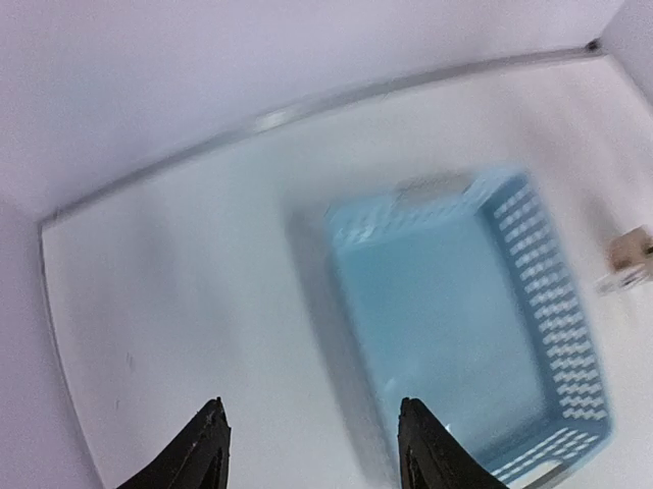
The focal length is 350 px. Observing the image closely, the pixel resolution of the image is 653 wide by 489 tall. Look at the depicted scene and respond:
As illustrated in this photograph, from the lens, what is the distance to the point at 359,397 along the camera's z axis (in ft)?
0.985

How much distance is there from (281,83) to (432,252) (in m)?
0.260

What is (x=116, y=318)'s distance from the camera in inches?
12.58

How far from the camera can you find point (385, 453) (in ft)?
0.924

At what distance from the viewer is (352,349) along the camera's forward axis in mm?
316

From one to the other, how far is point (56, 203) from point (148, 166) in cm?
14.4

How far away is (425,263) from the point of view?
1.123ft

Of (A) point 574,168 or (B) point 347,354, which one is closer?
(B) point 347,354

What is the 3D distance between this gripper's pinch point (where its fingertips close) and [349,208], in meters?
0.205

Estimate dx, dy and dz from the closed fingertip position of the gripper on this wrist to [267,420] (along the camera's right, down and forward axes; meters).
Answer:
(-0.045, 0.116, 0.199)

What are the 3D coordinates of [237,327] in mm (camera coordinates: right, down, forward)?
(-76, 85, 321)

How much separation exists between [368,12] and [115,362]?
0.468 m

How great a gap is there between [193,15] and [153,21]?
37 mm

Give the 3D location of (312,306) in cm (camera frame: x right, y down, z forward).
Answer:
(-0.3, 6.4, 32.9)

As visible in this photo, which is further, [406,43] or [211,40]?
[406,43]

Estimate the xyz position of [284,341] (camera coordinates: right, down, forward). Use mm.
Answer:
(-30, 97, 317)

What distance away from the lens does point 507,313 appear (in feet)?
1.069

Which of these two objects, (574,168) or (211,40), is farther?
(574,168)

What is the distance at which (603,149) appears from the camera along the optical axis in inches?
16.20

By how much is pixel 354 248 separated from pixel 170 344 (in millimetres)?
208

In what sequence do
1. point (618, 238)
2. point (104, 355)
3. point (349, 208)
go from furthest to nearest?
point (618, 238) → point (104, 355) → point (349, 208)

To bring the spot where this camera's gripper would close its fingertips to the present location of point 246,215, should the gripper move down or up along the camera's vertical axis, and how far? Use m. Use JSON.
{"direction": "up", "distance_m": 0.077}

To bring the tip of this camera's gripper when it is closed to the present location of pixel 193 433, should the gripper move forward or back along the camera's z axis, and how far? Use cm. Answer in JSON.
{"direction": "back", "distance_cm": 2.1}

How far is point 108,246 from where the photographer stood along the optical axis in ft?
1.134

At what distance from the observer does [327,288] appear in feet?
1.099

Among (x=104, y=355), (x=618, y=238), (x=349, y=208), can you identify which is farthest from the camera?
(x=618, y=238)

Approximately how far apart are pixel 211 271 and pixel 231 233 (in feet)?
0.144
